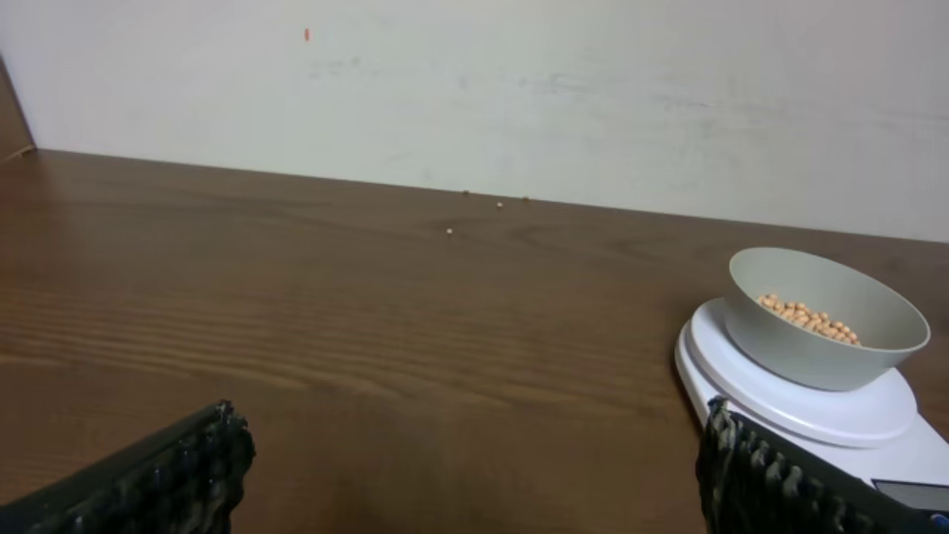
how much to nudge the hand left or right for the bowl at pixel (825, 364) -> Right 210 mm
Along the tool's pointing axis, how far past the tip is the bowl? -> Approximately 162 mm
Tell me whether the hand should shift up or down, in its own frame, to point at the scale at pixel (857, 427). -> Down
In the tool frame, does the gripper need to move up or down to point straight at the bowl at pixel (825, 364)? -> Down
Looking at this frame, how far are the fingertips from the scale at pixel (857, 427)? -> Approximately 303 mm
